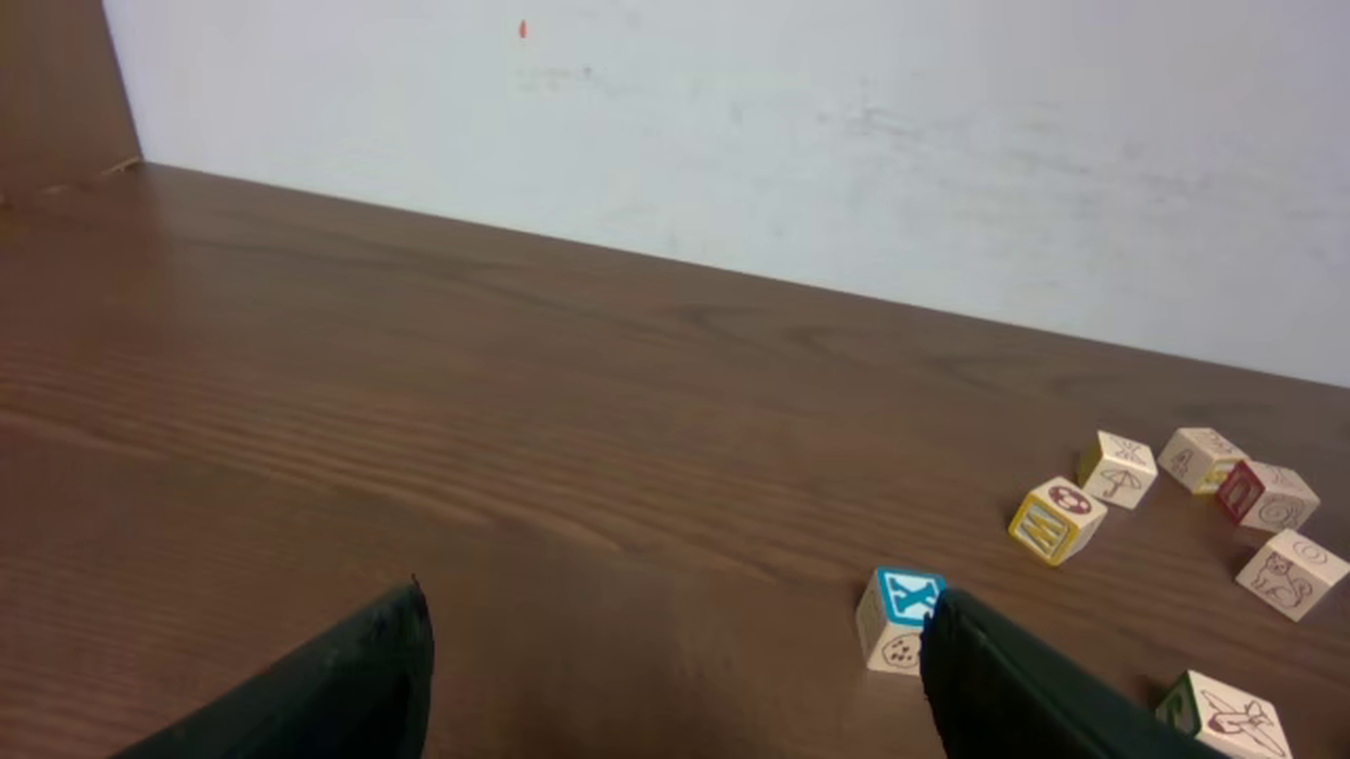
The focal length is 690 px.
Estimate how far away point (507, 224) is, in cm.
61.4
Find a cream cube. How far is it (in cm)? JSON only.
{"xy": [1119, 471], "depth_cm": 39.2}
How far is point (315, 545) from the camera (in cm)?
29.8
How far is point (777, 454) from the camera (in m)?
0.400
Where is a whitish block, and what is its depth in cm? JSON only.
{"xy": [901, 593], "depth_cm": 28.2}
